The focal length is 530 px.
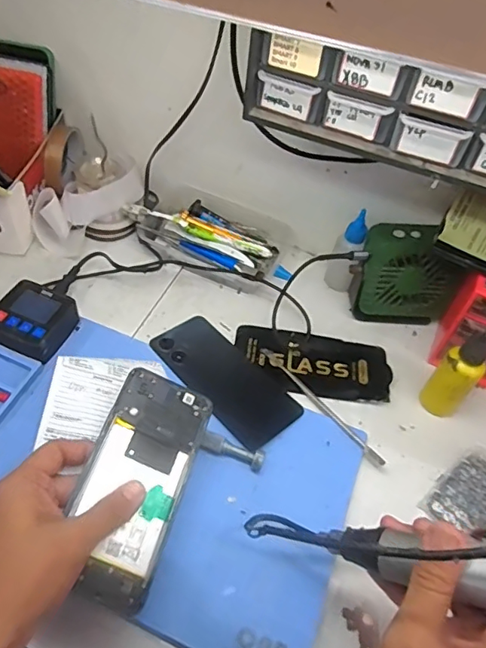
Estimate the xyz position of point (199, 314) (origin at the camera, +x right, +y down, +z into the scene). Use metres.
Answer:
(-0.049, -0.011, 0.588)

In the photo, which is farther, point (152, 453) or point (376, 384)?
point (376, 384)

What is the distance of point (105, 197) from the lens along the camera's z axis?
59.7cm

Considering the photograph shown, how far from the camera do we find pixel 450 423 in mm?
533

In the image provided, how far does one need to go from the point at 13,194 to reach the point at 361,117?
37.0cm

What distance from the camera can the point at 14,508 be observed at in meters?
0.34

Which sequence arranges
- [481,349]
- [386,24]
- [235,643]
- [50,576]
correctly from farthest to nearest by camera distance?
[481,349] > [235,643] > [50,576] > [386,24]

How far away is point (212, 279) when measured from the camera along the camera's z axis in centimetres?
61.4

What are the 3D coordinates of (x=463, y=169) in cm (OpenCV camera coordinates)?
(16.1, -11.4, 38.9)

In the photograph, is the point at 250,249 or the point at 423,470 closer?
the point at 423,470

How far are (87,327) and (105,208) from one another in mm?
149

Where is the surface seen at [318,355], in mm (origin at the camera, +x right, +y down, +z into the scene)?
(79, 32, 566)

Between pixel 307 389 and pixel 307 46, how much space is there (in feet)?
1.03

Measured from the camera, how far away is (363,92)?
1.232 feet

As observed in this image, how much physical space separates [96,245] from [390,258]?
327mm

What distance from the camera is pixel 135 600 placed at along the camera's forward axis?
363mm

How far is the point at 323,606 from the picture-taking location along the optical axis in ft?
1.38

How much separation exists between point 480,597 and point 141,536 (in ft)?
0.71

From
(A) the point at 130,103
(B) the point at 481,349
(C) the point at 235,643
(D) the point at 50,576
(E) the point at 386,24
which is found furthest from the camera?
(A) the point at 130,103

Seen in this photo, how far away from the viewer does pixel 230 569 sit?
42.7cm

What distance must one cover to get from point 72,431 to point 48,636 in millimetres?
143

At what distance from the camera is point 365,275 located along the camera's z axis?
55.5 centimetres

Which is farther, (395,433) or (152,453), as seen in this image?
(395,433)
